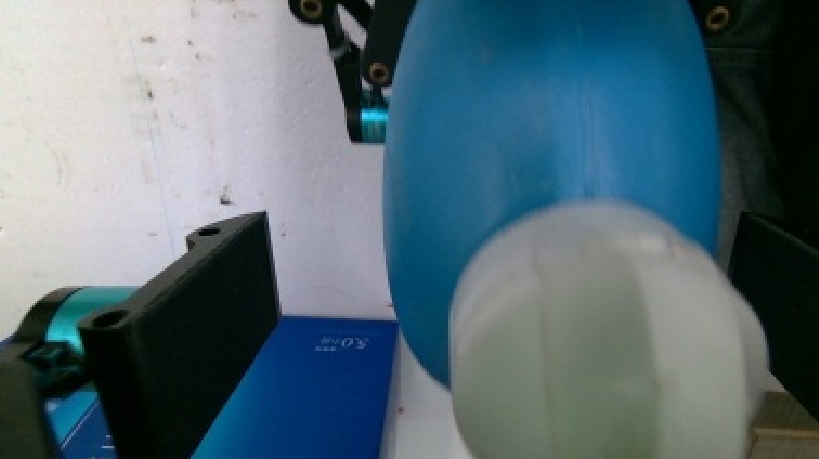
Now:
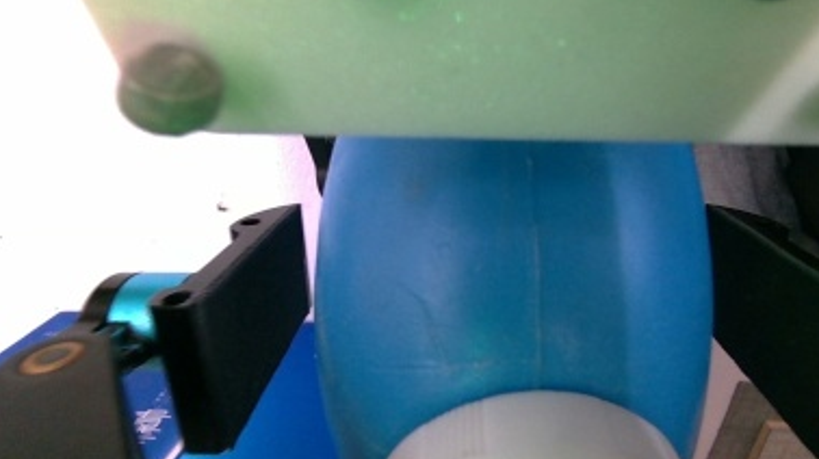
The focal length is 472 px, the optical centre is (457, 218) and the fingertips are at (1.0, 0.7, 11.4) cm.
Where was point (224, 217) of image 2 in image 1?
[225, 210]
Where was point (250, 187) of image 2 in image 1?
[252, 180]
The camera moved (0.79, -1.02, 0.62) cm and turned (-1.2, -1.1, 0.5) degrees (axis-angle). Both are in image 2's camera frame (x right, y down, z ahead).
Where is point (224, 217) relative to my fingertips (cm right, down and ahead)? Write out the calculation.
Same point in image 1: (225, 210)
Lens distortion: small
Without the rotation = (225, 210) rotated by (1.2, 1.1, -0.5) degrees = (236, 202)
Parallax in y = 202 − 217 = -15 px
Pixels from centre = 202 − 218 = -16 px
Depth = (focal length × move down − pixels from centre × move ahead) ÷ parallax = (472 × (-1.02) − (-16) × 0.62) ÷ (-15) = (-481.44 − (-9.92)) ÷ (-15) = -471.52 ÷ (-15) = 31.4 cm
Right of the camera = (x − centre x) × depth ÷ focal length = (224 − 457) × 31.4 ÷ 472 = -15.5 cm
Down from the camera = (y − centre y) × depth ÷ focal length = (217 − 218) × 31.4 ÷ 472 = -0.1 cm
Offset = (right, down, depth) − fingertips = (-15.5, -0.1, 31.4) − (1.0, 0.7, 11.4) = (-16.5, -0.8, 20.0) cm
Would closing now pinch that exact spot? no
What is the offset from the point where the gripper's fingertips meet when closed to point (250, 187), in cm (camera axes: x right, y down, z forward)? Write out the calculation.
Same point in image 1: (252, 180)
Lens distortion: small
Without the rotation = (252, 180) rotated by (1.2, 1.1, -0.5) degrees = (262, 172)
Parallax in y = 172 − 187 = -15 px
Pixels from centre = 172 − 218 = -46 px
Depth = (focal length × move down − pixels from centre × move ahead) ÷ parallax = (472 × (-1.02) − (-46) × 0.62) ÷ (-15) = (-481.44 − (-28.52)) ÷ (-15) = -452.92 ÷ (-15) = 30.2 cm
Right of the camera = (x − centre x) × depth ÷ focal length = (250 − 457) × 30.2 ÷ 472 = -13.2 cm
Down from the camera = (y − centre y) × depth ÷ focal length = (187 − 218) × 30.2 ÷ 472 = -2.0 cm
Offset = (right, down, depth) − fingertips = (-13.2, -2.0, 30.2) − (1.0, 0.7, 11.4) = (-14.2, -2.7, 18.8) cm
Would closing now pinch that exact spot? no
